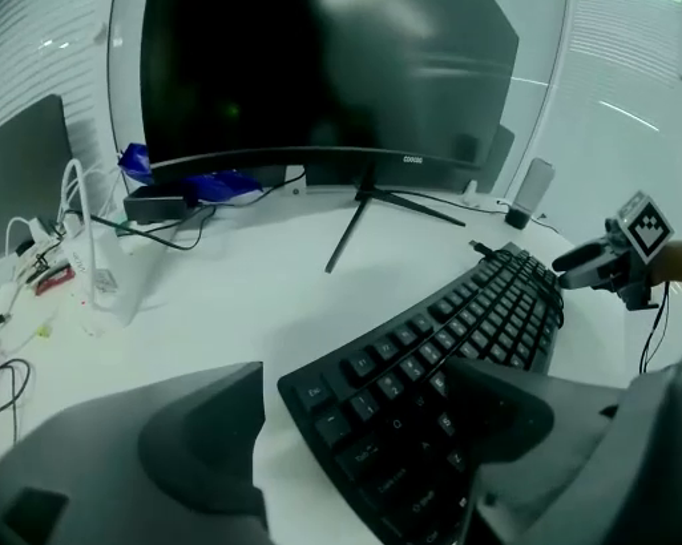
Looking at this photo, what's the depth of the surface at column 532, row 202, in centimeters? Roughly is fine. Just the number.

39

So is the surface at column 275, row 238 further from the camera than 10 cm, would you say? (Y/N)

Y

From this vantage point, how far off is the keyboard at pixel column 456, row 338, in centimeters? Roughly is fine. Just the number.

13

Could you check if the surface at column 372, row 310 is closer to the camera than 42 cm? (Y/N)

Y

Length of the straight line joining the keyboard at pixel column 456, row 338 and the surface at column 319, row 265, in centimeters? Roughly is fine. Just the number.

16

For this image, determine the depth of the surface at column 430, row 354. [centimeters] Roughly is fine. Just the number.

12

